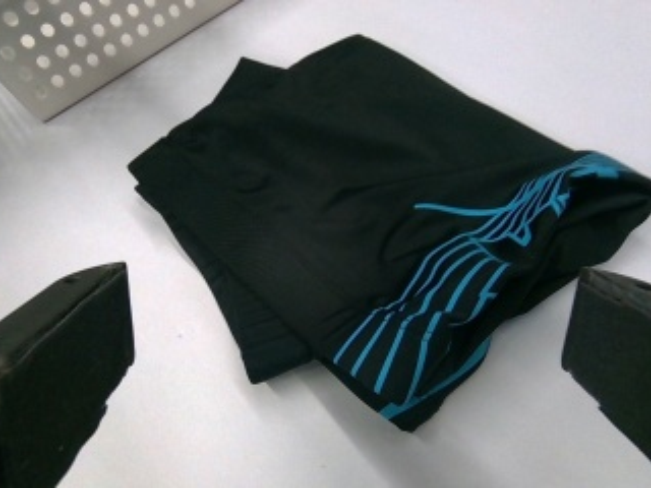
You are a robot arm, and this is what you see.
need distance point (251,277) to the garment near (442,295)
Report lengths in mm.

81mm.

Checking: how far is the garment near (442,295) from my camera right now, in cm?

15.5cm.

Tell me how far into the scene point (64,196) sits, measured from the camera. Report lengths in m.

0.274m.

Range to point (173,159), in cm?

22.5cm.

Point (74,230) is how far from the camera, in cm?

25.5cm.

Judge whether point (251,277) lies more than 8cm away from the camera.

Yes.

